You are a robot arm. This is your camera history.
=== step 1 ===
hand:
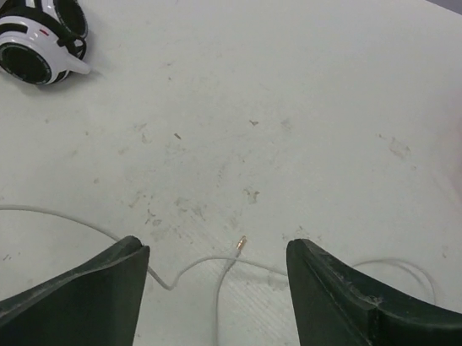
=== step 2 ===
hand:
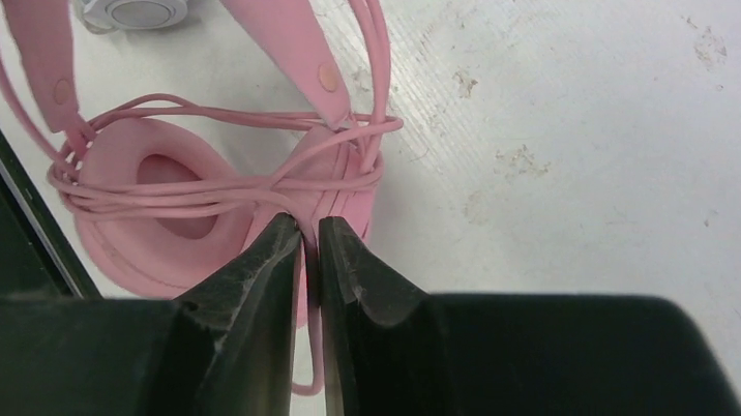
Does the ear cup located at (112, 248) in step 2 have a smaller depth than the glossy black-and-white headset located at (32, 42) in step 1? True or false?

True.

